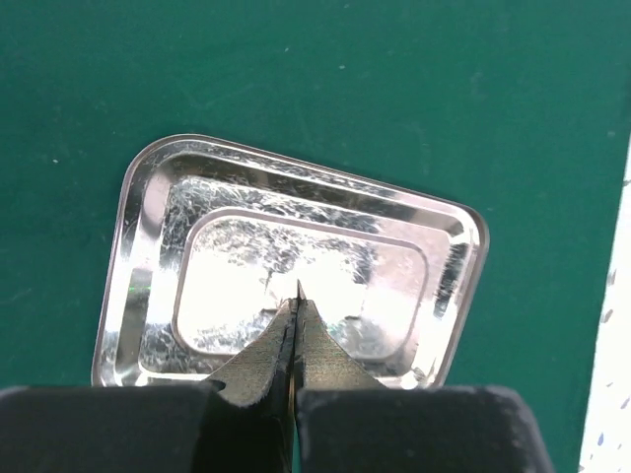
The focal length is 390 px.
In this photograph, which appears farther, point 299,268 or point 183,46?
point 299,268

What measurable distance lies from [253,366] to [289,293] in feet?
0.537

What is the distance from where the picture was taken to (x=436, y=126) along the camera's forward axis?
0.259 metres

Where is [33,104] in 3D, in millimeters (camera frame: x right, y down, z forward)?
(-133, -62, 175)

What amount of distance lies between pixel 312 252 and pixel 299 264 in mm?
11

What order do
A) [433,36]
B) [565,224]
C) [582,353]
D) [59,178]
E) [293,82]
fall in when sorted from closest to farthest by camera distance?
[59,178] < [293,82] < [433,36] < [565,224] < [582,353]

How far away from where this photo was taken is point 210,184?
8.37 inches

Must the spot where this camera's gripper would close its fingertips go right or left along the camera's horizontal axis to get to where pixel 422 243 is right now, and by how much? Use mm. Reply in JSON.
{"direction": "right", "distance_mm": 81}

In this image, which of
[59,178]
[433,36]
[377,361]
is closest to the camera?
[59,178]

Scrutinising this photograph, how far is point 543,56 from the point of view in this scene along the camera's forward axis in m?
0.280

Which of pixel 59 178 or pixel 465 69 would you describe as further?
pixel 465 69

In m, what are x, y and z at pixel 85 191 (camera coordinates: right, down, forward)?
(-0.119, -0.024, 0.191)

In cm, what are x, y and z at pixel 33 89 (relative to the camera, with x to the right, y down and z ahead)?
(-13.2, -6.9, 17.4)

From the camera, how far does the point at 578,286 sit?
361 mm

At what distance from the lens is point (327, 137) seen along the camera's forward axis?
0.763 ft

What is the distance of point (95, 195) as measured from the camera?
0.631 ft

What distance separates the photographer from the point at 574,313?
0.369 m

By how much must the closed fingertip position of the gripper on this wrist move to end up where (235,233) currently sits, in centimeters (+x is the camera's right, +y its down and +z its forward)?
(-4.2, -2.8, 7.6)

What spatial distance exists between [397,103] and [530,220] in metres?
0.160

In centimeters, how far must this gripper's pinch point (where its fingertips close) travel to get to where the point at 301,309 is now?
2.0

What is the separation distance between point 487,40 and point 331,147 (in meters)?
0.135

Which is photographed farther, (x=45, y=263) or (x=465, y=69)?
(x=465, y=69)

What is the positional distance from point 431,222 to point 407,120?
0.074m

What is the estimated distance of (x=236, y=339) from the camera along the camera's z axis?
240mm

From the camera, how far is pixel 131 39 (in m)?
0.184

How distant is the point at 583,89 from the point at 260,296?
0.297 meters

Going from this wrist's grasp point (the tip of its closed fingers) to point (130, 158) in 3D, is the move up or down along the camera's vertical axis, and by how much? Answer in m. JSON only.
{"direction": "up", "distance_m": 0.066}
